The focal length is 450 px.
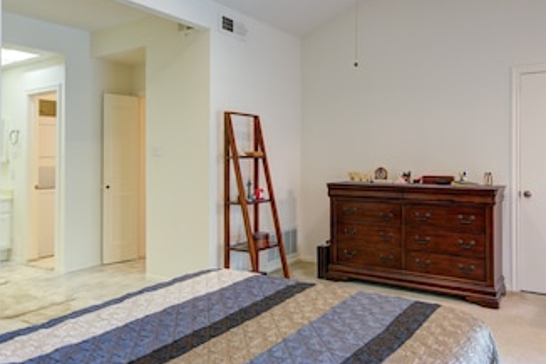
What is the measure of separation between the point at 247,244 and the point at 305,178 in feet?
4.01

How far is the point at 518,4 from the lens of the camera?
3788mm

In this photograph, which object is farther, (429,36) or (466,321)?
(429,36)

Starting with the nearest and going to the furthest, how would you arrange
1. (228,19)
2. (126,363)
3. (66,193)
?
(126,363) < (228,19) < (66,193)

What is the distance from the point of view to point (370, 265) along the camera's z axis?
14.0ft

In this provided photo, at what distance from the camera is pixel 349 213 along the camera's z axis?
172 inches

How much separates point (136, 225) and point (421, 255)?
11.3 feet

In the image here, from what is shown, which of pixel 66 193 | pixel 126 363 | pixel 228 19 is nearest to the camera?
pixel 126 363

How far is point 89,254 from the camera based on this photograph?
5228 millimetres

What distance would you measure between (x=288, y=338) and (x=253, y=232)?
9.26ft

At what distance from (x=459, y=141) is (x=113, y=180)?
387cm

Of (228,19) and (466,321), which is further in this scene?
(228,19)

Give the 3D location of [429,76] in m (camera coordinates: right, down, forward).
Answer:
(1.60, -1.07, 4.34)

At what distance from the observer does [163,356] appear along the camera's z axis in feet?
5.13

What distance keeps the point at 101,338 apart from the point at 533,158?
12.1ft

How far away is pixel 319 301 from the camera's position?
2050 mm

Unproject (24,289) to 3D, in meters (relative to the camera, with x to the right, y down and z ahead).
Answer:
(-2.26, 0.96, 4.44)

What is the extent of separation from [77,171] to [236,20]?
2.40 metres

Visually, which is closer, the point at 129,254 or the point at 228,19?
the point at 228,19

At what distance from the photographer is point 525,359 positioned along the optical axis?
105 inches

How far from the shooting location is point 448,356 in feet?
4.88

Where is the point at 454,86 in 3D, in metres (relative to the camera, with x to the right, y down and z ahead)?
(1.80, -0.94, 4.19)

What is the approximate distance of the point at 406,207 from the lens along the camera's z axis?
4009mm
